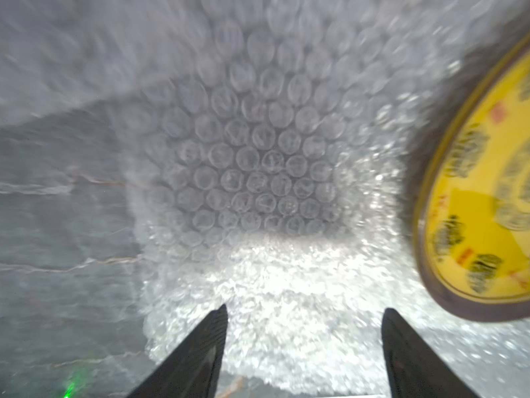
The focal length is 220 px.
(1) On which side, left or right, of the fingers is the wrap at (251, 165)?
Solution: That's left.
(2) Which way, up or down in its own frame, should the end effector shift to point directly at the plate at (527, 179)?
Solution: Go up.
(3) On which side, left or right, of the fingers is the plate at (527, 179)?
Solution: That's right.
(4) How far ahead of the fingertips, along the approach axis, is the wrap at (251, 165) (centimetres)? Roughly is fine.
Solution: It's 3 centimetres.
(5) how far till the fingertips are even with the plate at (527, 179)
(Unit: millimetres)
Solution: Estimated 38 millimetres.
